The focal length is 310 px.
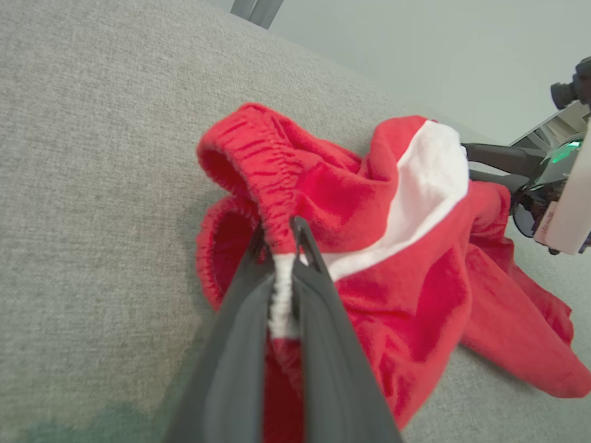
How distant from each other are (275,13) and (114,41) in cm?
46.9

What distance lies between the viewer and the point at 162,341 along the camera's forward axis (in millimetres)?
100

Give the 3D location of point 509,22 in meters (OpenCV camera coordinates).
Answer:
(0.451, -0.420, 0.649)

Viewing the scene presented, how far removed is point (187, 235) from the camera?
0.122 meters

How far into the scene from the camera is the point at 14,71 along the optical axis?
0.114m

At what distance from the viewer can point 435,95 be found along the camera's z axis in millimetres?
792

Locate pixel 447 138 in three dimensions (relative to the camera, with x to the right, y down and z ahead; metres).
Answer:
(0.084, -0.046, 0.176)

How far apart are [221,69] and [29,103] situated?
0.110 m

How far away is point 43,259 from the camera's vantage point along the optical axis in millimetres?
91

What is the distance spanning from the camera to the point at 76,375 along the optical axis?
0.084m

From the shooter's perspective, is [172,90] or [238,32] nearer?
[172,90]

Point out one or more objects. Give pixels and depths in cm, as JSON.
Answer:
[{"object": "pale wall", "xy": [438, 40], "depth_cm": 64.9}]

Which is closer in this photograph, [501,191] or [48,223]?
[48,223]

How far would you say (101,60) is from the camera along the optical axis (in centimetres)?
14.1

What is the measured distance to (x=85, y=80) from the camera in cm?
13.0

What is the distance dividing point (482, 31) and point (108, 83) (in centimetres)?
78.7

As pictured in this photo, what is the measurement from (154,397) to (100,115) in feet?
0.369

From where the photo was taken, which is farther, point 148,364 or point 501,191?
point 501,191
